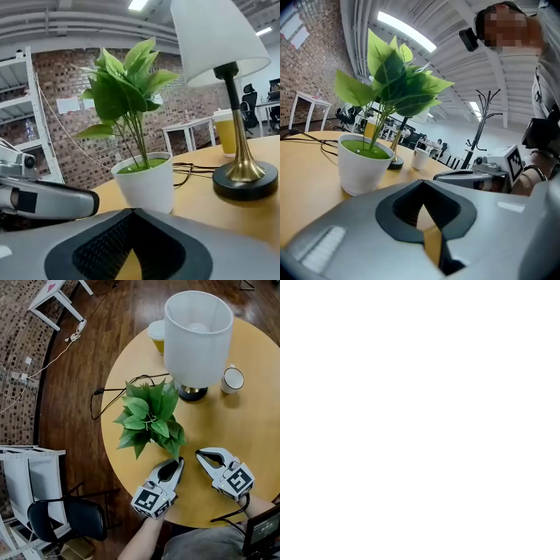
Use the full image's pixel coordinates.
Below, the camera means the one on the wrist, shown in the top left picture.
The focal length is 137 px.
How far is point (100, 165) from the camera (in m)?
2.08
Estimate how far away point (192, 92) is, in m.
3.17
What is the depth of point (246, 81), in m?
3.66
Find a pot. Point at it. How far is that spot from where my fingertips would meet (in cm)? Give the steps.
Where the fingertips would meet: at (126, 206), depth ~ 10.7 cm
Pot: at (144, 180), depth ~ 18.6 cm
Forward = object depth - fingertip depth = 18.6 - 10.7 = 7.9 cm
Right of the fingertips ~ 2.1 cm
Down from the fingertips ~ 0.1 cm
Straight-line distance = sqrt(forward**2 + right**2 + down**2) = sqrt(7.9**2 + 2.1**2 + 0.1**2) = 8.2 cm
